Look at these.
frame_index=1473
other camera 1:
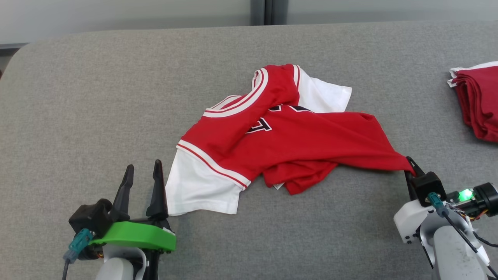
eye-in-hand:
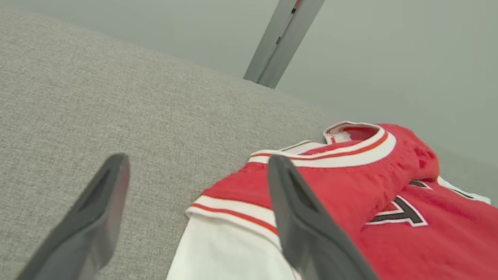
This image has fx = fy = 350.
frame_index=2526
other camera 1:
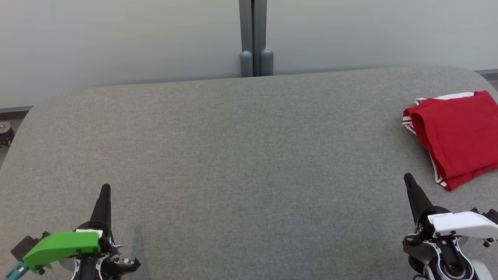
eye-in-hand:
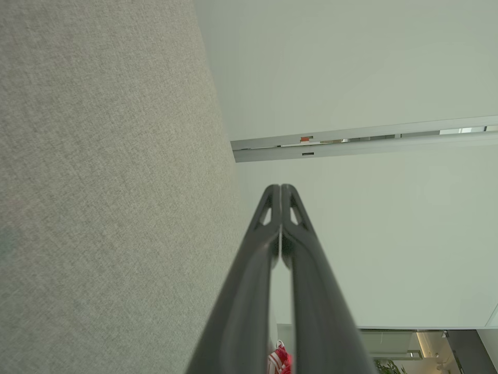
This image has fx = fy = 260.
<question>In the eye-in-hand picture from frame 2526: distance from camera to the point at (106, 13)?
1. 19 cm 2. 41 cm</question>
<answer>1.</answer>
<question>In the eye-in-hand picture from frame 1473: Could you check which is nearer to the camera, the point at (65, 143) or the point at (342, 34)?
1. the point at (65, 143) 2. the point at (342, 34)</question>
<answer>1.</answer>
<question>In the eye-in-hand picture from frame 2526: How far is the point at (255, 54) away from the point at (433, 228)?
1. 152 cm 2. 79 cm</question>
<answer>2.</answer>
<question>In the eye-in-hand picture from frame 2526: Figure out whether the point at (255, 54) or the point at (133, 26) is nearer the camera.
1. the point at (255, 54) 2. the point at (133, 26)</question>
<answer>2.</answer>
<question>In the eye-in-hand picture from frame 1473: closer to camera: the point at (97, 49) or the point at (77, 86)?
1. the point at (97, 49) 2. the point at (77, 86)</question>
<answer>2.</answer>
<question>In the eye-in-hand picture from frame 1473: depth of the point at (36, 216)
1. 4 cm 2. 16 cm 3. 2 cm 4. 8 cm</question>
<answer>2.</answer>
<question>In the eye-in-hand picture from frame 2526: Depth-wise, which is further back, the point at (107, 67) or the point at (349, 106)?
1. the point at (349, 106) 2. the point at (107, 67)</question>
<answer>1.</answer>
